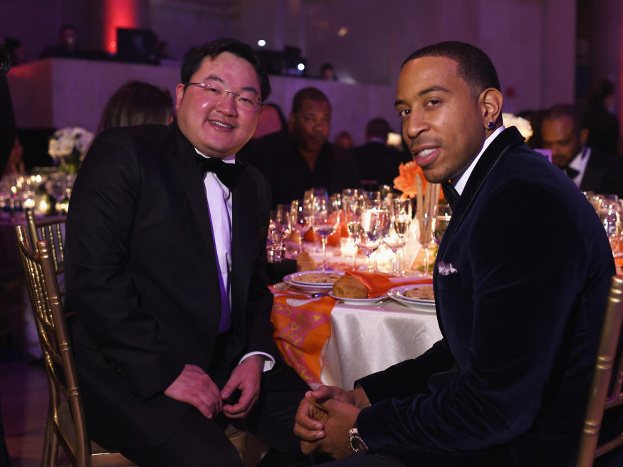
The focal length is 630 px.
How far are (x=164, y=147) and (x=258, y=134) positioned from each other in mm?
3898

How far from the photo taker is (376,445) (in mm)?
1364

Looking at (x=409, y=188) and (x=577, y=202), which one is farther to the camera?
(x=409, y=188)

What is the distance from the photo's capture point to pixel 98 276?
179 cm

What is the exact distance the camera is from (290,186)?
4.92 metres

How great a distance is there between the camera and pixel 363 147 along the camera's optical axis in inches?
305

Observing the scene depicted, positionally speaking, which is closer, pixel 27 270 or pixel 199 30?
pixel 27 270

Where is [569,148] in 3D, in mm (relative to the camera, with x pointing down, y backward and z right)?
(-566, -4168, 1714)

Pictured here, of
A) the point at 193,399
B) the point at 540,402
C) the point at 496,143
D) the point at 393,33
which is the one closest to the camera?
the point at 540,402

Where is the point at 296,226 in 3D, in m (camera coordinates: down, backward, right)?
(-0.03, -3.06, -0.07)

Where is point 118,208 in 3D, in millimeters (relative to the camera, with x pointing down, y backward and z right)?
(-71, -1837, -558)

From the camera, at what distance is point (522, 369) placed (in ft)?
3.74

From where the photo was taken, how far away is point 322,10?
15.5 metres

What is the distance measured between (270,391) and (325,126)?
3.03 meters

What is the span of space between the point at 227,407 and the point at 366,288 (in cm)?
60

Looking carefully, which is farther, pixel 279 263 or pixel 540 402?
pixel 279 263

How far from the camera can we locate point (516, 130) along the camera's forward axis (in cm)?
139

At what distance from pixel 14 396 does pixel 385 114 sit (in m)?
9.01

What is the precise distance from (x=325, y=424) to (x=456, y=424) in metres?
0.40

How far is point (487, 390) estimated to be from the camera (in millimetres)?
1181

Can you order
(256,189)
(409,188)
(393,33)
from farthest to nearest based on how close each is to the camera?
(393,33) > (409,188) > (256,189)

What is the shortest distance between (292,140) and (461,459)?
3932mm

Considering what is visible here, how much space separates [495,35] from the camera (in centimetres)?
1278
